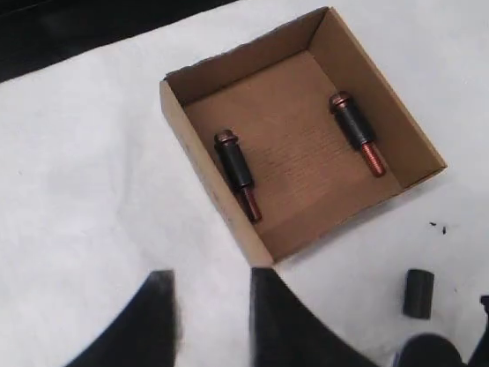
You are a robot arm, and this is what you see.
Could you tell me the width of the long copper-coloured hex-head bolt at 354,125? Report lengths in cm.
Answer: 2.0 centimetres.
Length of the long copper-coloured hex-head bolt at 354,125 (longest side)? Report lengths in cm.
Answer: 7.5 centimetres.
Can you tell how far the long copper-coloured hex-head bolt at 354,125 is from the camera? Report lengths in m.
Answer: 0.353 metres.
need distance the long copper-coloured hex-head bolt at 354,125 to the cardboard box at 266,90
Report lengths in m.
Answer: 0.078 metres.
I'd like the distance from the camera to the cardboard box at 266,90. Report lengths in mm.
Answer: 373 millimetres.
